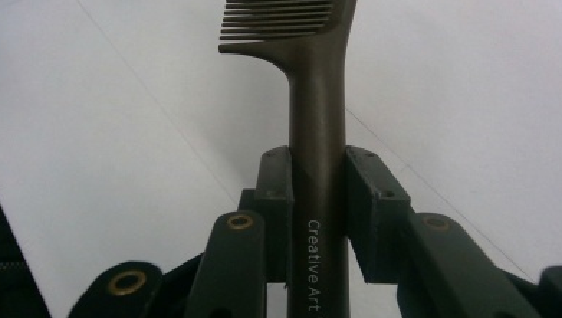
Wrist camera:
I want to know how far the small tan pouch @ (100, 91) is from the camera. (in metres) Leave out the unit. small tan pouch not visible
Taking depth into account, what's the distance between the comb @ (315, 115) and the surface at (361, 20) (metres)? Leave out the unit. 0.174
